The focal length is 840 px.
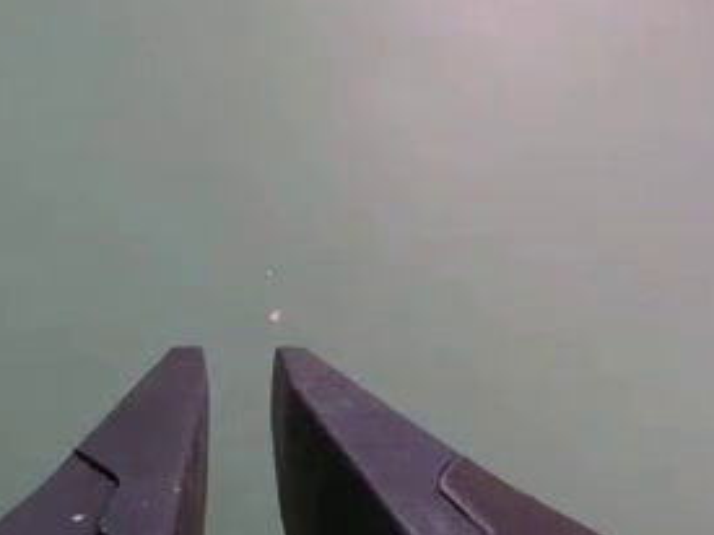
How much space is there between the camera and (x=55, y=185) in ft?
0.504

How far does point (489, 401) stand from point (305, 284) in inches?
1.52

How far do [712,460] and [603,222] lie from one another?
5.3 centimetres

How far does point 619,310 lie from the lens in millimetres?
179

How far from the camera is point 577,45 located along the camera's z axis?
22.7cm

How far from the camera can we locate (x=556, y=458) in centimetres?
15.5

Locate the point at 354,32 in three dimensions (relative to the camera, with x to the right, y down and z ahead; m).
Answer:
(-0.001, -0.057, 0.206)

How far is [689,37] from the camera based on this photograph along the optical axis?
0.241 metres

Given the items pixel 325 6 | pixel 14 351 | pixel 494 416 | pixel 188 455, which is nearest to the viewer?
pixel 188 455

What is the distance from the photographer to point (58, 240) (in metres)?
0.147

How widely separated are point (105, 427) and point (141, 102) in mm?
109

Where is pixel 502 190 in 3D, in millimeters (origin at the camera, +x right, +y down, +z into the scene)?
(30, -16, 189)

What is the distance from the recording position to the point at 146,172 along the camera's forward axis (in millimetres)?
162

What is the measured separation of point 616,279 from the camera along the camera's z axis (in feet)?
0.602

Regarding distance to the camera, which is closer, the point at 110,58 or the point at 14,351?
the point at 14,351

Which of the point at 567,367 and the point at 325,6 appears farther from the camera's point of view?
the point at 325,6

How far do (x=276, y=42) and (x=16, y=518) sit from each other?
0.503 ft

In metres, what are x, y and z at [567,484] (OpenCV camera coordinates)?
(0.034, 0.037, 0.152)

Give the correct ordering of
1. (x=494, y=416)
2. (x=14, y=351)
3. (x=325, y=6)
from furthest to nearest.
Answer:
1. (x=325, y=6)
2. (x=494, y=416)
3. (x=14, y=351)

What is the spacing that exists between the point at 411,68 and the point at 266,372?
91 millimetres

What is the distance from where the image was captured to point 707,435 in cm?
16.7

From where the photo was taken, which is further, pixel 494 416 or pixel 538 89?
pixel 538 89
